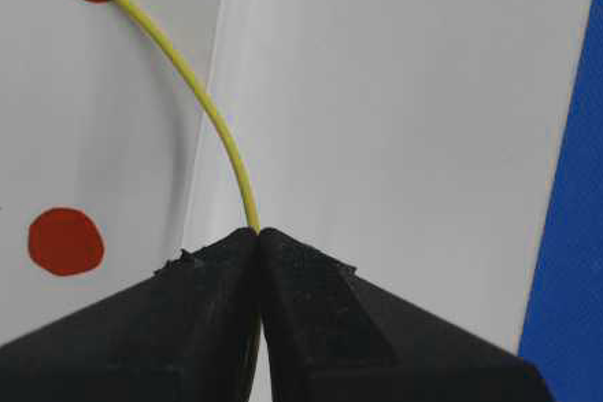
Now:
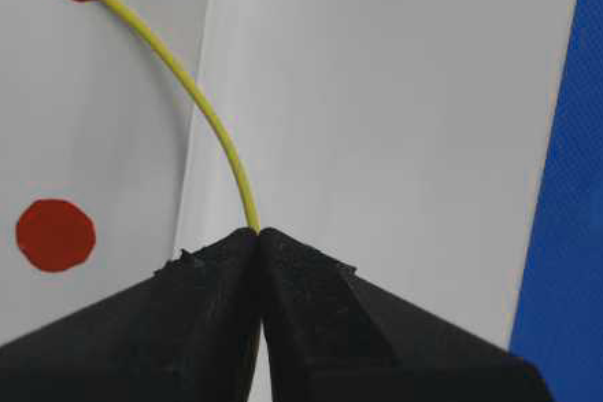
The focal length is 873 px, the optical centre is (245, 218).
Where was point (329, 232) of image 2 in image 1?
out of view
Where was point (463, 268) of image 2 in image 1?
[514, 39]
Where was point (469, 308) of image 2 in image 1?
[519, 83]
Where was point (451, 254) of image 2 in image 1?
[502, 24]
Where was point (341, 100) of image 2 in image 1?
out of view
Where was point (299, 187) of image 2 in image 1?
out of view
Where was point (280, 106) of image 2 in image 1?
out of view
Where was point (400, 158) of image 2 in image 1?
out of view
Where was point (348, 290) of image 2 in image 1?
on the gripper
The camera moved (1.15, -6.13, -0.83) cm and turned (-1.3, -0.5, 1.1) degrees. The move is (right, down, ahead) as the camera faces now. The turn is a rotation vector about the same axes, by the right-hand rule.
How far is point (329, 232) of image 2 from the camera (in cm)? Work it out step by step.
Match in image 1: out of view, so can't triangulate
Depth ≈ 21.3 cm
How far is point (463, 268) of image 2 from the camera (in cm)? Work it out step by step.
Match in image 1: (514, 39)
Lens distortion: small
With the camera's turn undone = (514, 39) rotated by (1.3, 0.5, -1.1) degrees = (520, 12)
Shift in y = 12 − 268 = -256 px
Pixels from centre = 12 − 218 = -206 px
Depth = (focal length × move down − pixels from centre × move ahead) ÷ shift = (873 × (-6.13) − (-206) × (-0.83)) ÷ (-256) = (-5351.49 − 170.98) ÷ (-256) = -5522.47 ÷ (-256) = 21.6 cm
